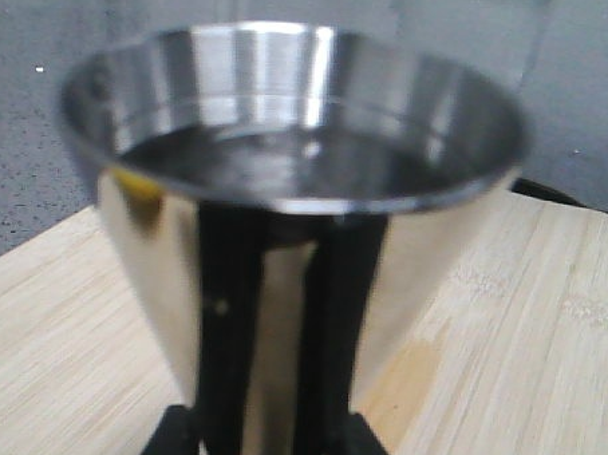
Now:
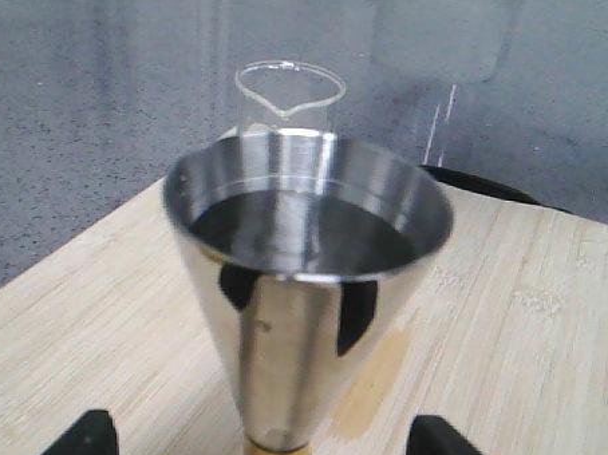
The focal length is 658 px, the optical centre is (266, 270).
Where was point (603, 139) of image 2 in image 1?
out of view
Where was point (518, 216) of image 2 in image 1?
[564, 218]
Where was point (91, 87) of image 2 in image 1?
hidden
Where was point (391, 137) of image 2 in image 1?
hidden
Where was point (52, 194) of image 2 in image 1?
[39, 181]
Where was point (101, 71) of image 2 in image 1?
hidden
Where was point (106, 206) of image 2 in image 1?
hidden
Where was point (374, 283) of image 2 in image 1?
moved
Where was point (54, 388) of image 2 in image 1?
[9, 397]
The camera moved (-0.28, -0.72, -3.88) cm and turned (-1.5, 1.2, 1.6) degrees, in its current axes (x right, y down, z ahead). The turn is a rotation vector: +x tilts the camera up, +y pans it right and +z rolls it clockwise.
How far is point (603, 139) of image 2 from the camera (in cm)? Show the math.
In image 1: out of view, so can't triangulate
Depth by eye ≈ 46.8 cm
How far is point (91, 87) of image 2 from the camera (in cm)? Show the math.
In image 1: hidden, so can't triangulate
Depth by eye ≈ 47.0 cm
